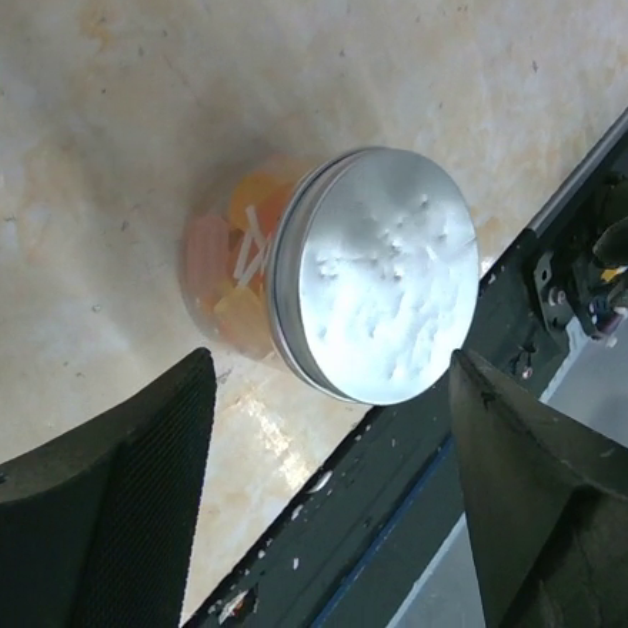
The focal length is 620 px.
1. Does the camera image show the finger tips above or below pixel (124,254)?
Below.
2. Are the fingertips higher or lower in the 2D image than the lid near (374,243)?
Lower.
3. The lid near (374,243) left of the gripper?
No.
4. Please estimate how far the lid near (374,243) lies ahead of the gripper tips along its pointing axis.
48 mm.
